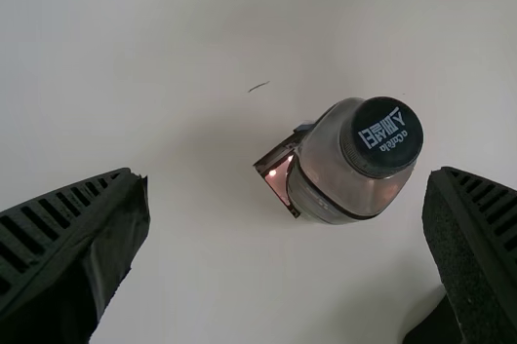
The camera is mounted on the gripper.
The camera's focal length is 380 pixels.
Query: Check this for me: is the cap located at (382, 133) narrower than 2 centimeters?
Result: No
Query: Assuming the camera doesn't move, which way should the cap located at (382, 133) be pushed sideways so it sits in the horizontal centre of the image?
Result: left
